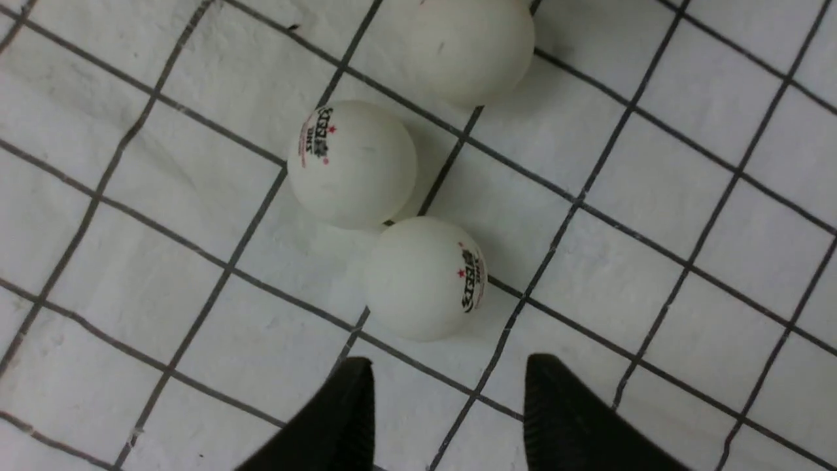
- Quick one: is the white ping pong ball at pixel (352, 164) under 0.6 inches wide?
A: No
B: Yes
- A
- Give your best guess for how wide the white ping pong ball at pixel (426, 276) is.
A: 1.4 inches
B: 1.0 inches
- A
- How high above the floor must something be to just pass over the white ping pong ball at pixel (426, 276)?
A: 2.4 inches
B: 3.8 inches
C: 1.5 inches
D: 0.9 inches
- C
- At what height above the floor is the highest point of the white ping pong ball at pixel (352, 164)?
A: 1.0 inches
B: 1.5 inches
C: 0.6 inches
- B
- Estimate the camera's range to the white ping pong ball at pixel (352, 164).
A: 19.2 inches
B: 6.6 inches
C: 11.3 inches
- B
